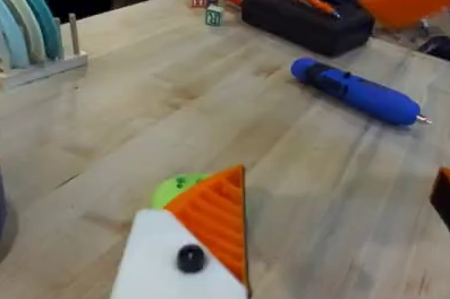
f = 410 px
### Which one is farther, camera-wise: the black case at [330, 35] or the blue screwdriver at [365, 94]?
black case

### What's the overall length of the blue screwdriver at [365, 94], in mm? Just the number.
229

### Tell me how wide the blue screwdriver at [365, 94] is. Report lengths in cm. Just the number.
4.1

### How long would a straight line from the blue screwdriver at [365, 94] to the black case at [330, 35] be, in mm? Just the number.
230

